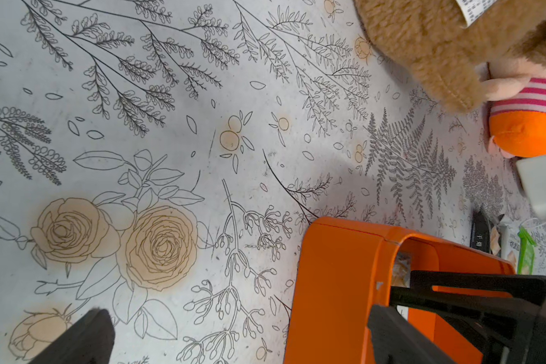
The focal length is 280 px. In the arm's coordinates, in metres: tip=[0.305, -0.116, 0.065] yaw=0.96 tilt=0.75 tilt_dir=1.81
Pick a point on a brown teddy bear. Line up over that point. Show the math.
Brown teddy bear: pixel (524, 28)
Going straight down, the gripper lands at: (177, 273)
Gap right in the picture ≈ 0.185 m
Gap up in the picture ≈ 0.132 m
Picture right, in the arm's axes = (cos(yaw), sin(yaw)) = (cos(0.96), sin(0.96)) = (0.574, 0.819)
Picture up, in the arm's axes = (-sin(yaw), cos(yaw)) = (-0.819, 0.574)
Move = gap right × picture right + gap up × picture up = 0.185 × (0.574, 0.819) + 0.132 × (-0.819, 0.574) = (-0.002, 0.227) m
Target = tip + move = (0.305, -0.116) + (-0.002, 0.227) = (0.303, 0.111) m
Length of the move = √((-0.002)² + 0.227²) = 0.227 m
Lined up before moving (within 0.02 m)? 0.227 ≥ 0.02, so no
